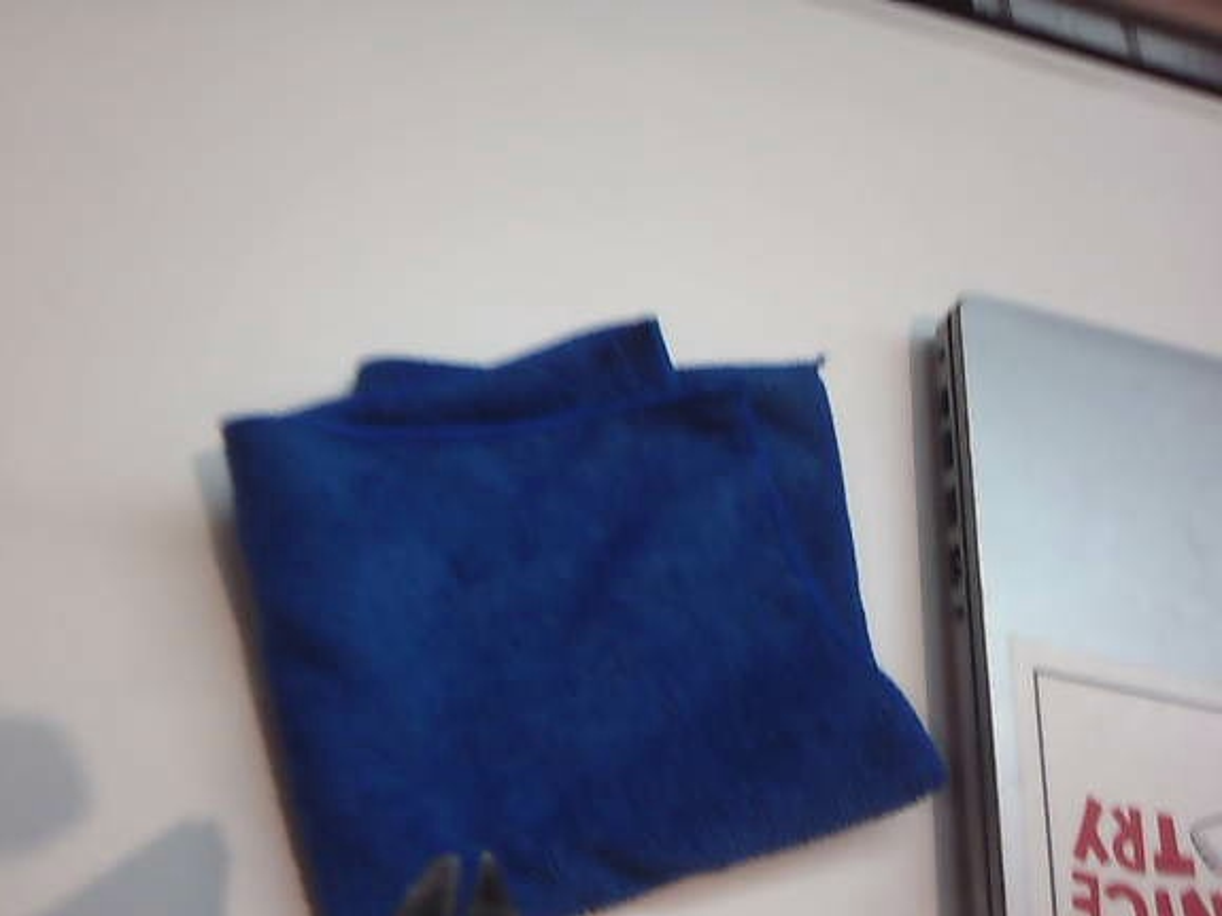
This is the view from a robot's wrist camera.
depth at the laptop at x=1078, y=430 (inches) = 13
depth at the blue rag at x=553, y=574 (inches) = 10
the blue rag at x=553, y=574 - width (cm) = 17
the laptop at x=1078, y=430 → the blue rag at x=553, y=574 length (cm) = 19
